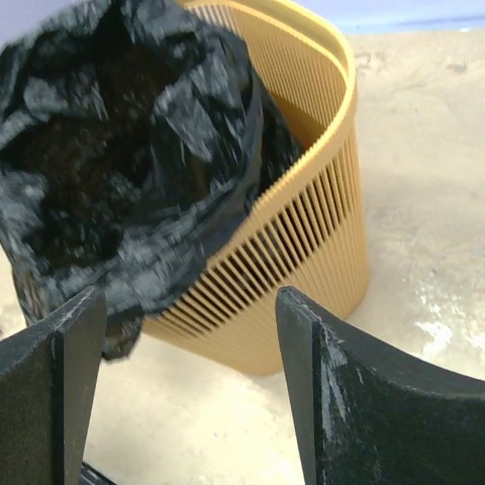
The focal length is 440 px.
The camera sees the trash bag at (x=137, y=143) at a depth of four hundred eighteen millimetres.
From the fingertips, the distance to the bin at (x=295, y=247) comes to one hundred fifty-four millimetres.
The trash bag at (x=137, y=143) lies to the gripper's left.
